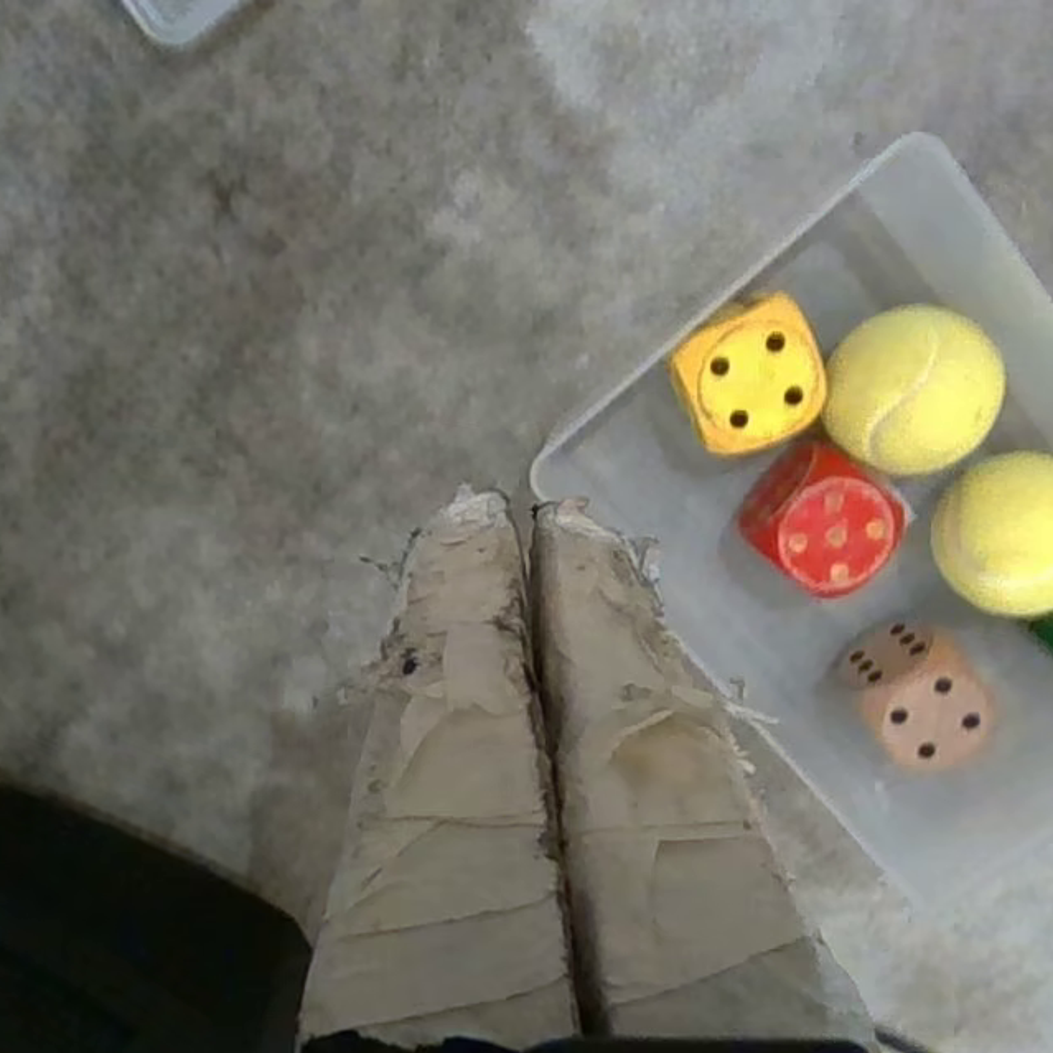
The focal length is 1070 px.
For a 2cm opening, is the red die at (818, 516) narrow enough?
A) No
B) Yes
A
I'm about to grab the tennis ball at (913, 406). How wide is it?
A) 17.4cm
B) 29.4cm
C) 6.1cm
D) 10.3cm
C
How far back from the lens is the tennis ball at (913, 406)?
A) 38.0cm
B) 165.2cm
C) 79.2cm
A
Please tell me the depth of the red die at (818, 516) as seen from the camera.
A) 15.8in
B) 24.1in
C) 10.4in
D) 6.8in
A
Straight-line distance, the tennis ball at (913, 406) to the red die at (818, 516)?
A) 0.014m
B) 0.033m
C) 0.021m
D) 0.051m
D
